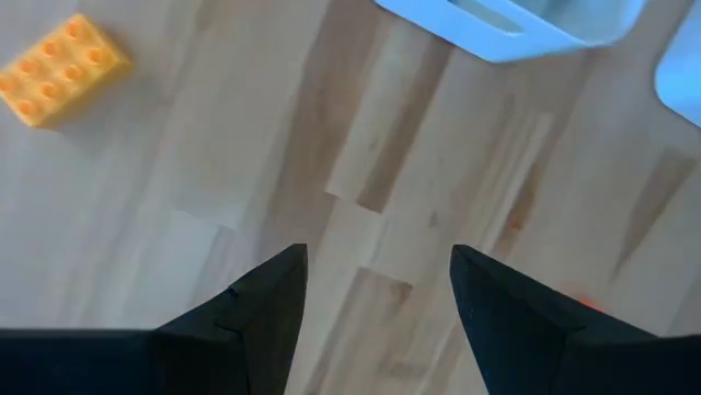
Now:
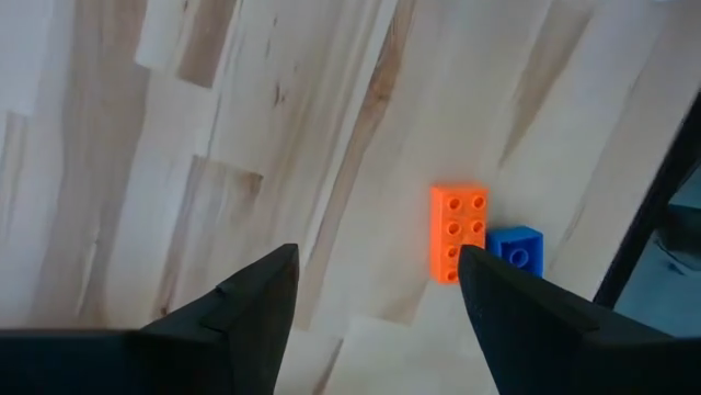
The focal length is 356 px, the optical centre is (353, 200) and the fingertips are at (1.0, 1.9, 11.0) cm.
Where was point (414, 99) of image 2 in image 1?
[542, 228]
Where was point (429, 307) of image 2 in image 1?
out of view
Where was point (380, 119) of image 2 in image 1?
[513, 243]
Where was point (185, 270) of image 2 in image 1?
[335, 363]
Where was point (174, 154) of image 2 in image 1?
[343, 265]
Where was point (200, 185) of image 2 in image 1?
[360, 291]
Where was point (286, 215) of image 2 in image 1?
[428, 318]
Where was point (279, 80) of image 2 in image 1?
[436, 208]
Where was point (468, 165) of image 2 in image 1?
[582, 282]
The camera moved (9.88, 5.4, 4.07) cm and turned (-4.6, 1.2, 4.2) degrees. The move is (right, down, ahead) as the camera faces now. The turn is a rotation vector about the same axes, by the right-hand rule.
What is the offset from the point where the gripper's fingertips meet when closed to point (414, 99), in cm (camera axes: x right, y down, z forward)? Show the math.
Match in image 1: (542, 228)
Lens distortion: small
With the camera's turn undone = (542, 228) rotated by (4.6, -1.2, -4.2) degrees = (533, 186)
Disparity in x = 533 - 414 = 119 px
Pixels from centre = 533 - 353 = 180 px
Depth = (focal length × move right - pixels from centre × move ahead) / disparity = (356 × 9.88 - 180 × 4.07) / 119 = (3517.28 - 732.6) / 119 = 2784.68 / 119 = 23.4 cm
Right of the camera = (x - centre x) × depth / focal length = (414 - 353) × 23.4 / 356 = 4.0 cm
Down from the camera = (y - centre y) × depth / focal length = (99 - 200) × 23.4 / 356 = -6.6 cm
Offset = (right, down, depth) - fingertips = (4.0, -6.6, 23.4) - (1.0, 1.9, 11.0) = (3.0, -8.5, 12.4) cm
Would the fingertips close on that exact spot? no
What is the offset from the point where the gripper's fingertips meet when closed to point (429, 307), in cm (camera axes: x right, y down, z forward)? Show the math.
Match in image 1: out of view, so can't triangulate
Estimated depth ≈ 26.9 cm
Right of the camera = (x - centre x) × depth / focal length = (429 - 353) × 26.9 / 356 = 5.7 cm
Down from the camera = (y - centre y) × depth / focal length = (307 - 200) × 26.9 / 356 = 8.1 cm
Offset = (right, down, depth) - fingertips = (5.7, 8.1, 26.9) - (1.0, 1.9, 11.0) = (4.7, 6.2, 15.9) cm
Would the fingertips close on that exact spot? no
